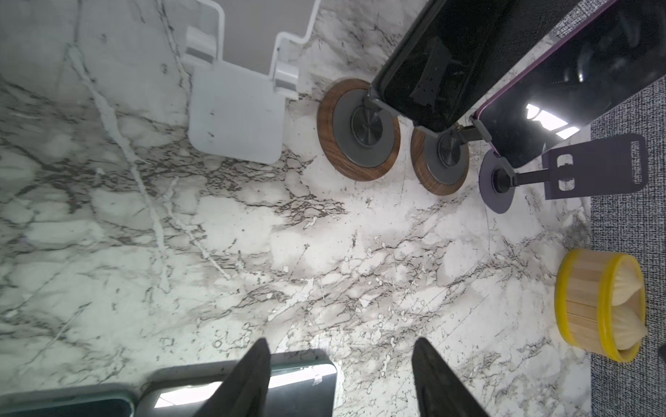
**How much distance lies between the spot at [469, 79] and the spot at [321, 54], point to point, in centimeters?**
13.5

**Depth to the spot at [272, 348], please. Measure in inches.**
7.9

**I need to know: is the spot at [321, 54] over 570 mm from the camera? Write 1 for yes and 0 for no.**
0

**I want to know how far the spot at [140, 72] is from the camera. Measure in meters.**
0.173

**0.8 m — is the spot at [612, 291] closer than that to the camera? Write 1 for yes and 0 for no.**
1

